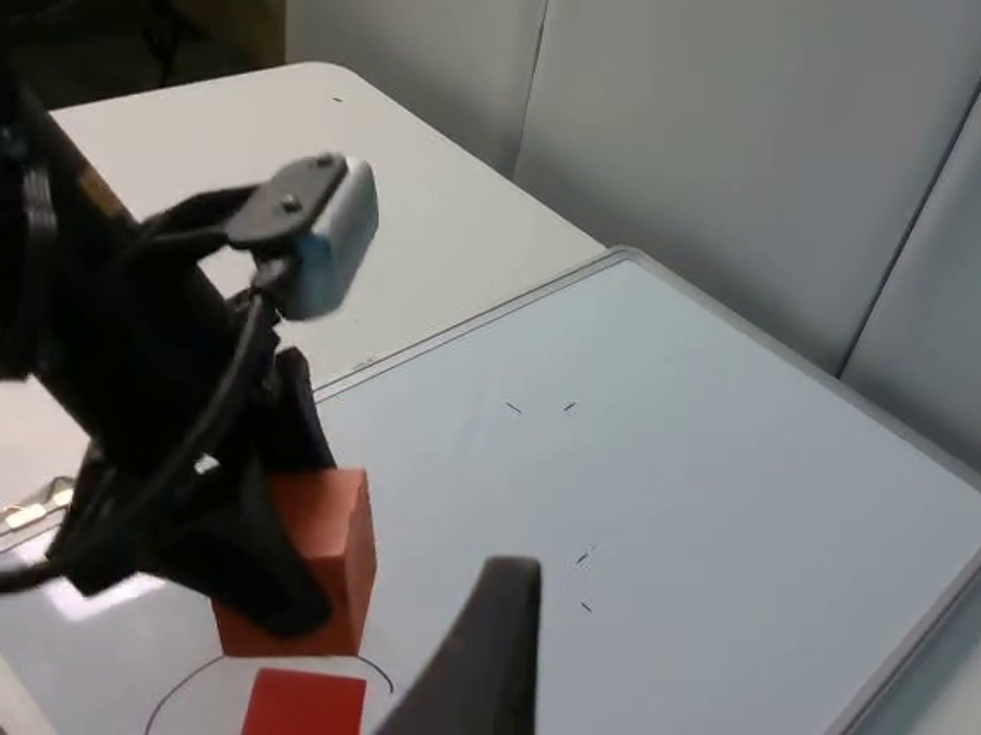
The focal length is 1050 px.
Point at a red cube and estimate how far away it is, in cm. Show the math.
Position in the image: (302, 706)
Endpoints: (250, 701), (364, 701)
Size in pixels = 364 - 250 = 114 px
Physical size ≈ 4.8 cm
Depth = focal length * physical size / size in pixels = 1050 * 4.8 / 114 = 44.2 cm
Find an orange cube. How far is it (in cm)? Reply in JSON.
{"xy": [329, 570], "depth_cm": 37.3}
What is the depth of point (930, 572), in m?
0.69
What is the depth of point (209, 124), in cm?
96.7
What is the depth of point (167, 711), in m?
0.52
